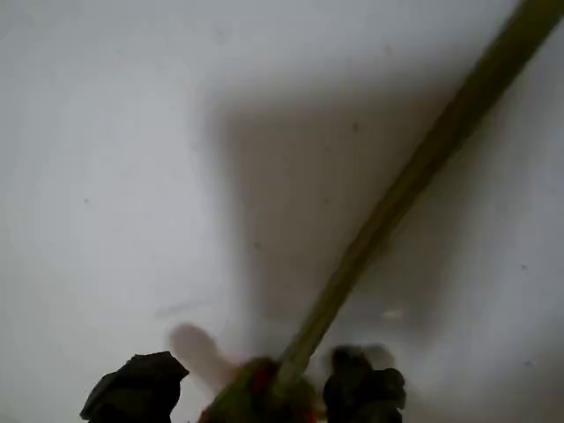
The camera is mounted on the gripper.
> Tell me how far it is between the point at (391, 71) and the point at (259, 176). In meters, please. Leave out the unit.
0.044
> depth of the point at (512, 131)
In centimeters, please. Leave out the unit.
7.3
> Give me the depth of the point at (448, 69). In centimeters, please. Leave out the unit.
6.8
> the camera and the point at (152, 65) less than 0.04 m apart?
nope
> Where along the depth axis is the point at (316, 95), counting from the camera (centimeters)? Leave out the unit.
7.7
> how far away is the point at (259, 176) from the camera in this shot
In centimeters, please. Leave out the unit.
9.6
